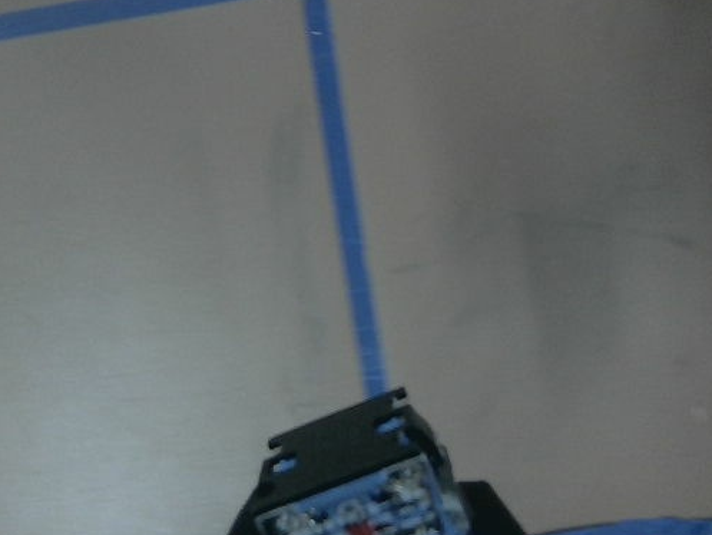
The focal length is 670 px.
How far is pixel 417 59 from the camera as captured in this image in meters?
0.262

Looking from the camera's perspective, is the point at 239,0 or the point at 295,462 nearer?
the point at 295,462

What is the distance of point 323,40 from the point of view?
0.261 m

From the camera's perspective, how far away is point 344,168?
266 millimetres

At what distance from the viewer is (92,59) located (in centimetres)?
26.1

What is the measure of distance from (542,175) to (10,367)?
23.3 cm

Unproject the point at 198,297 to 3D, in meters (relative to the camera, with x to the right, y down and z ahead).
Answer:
(-0.065, 0.012, 0.270)

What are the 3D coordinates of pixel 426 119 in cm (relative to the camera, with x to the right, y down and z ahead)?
(2.7, -5.8, 26.5)

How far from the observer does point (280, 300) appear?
0.889 ft

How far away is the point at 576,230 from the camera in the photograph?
270 millimetres

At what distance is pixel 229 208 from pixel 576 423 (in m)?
0.167

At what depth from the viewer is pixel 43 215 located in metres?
0.266

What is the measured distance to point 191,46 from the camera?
26.1 cm

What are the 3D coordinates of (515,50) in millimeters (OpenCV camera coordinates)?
(61, -84, 262)

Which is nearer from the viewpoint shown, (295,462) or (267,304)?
(295,462)

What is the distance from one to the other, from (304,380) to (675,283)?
0.154m

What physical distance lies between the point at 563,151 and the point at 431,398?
11.2 cm

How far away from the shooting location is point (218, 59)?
261 mm

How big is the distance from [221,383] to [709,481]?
0.676 ft

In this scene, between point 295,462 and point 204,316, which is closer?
point 295,462
